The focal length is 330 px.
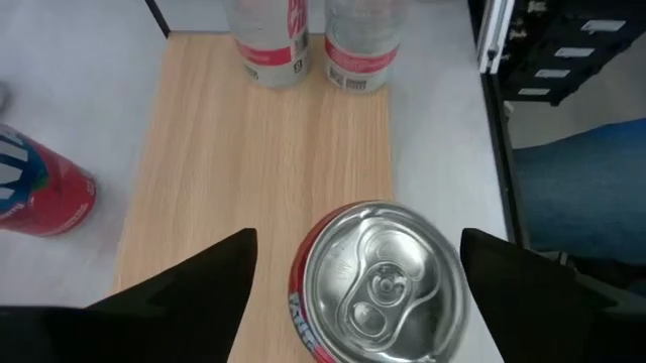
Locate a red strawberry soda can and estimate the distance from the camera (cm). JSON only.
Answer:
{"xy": [379, 282], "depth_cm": 10.9}

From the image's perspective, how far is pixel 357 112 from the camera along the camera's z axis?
0.878 feet

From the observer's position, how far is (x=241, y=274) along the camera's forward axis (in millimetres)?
92

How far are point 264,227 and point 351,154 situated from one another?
8.6 cm

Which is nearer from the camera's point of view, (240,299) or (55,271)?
(240,299)

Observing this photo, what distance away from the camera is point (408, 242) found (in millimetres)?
114

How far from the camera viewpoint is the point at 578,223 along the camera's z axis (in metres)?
0.380

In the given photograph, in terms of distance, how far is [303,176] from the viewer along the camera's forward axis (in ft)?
0.812

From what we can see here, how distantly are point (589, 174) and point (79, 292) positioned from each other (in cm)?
54.1

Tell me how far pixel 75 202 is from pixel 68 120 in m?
0.111

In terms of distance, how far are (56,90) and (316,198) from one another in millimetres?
300

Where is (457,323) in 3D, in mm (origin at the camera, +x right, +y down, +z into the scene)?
(43, 45, 105)

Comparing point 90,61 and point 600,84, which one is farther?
point 600,84

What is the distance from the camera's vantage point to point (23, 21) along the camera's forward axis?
35.8cm

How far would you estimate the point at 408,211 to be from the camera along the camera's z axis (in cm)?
11.8

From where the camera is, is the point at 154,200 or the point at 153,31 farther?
the point at 153,31

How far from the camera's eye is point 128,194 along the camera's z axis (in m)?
0.293

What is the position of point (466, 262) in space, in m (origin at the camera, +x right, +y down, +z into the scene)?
(0.044, 0.024, 0.101)
